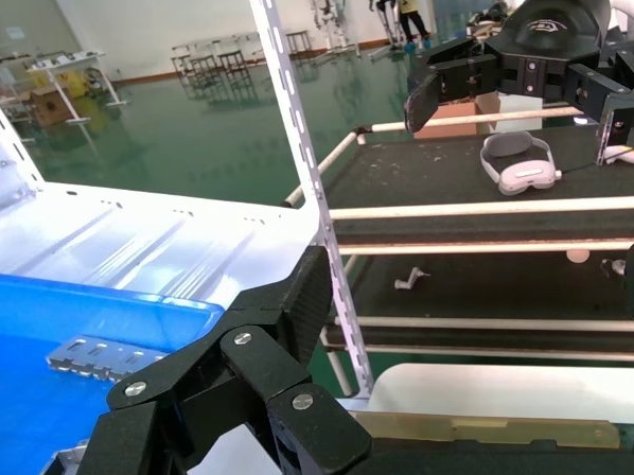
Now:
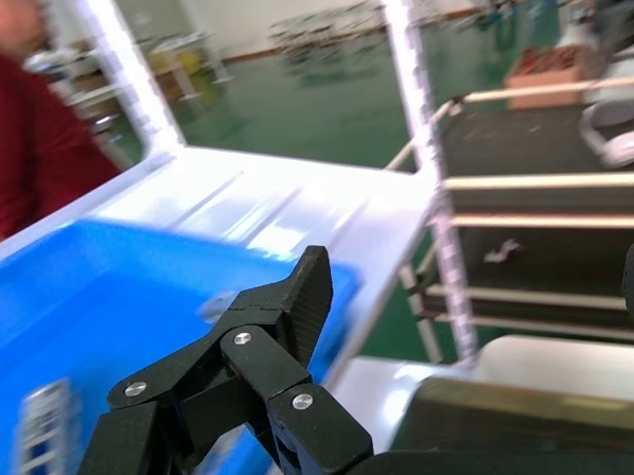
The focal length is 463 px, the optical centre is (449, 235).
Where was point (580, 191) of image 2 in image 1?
[476, 218]
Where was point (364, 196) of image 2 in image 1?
[247, 230]
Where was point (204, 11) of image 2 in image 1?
[93, 29]
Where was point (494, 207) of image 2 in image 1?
[396, 235]
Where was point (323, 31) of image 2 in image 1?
[233, 55]
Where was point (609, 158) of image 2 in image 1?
[503, 187]
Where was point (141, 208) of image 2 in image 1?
out of view
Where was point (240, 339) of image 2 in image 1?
on the gripper
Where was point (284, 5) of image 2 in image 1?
[188, 28]
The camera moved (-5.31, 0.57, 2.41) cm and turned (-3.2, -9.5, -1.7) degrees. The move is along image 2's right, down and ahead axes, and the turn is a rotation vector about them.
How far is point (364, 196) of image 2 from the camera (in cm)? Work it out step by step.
Match in image 1: (247, 230)
Lens distortion: small
Without the rotation = (247, 230) rotated by (3.2, 9.5, 1.7) degrees = (333, 200)
Shift in x = 333 − 364 = -31 px
Pixels from centre = 333 − 449 = -116 px
Depth = (focal length × move right − pixels from centre × move ahead) / shift = (463 × (-5.31) − (-116) × 2.41) / (-31) = (-2458.53 − (-279.56)) / (-31) = -2178.97 / (-31) = 70.3 cm
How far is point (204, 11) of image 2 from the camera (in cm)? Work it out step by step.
Match in image 1: (93, 29)
Lens distortion: small
Without the rotation = (93, 29) rotated by (3.2, 9.5, 1.7) degrees = (201, 12)
Shift in x = 201 − 204 = -3 px, too small to triangulate
Depth by eye ≈ 576.0 cm
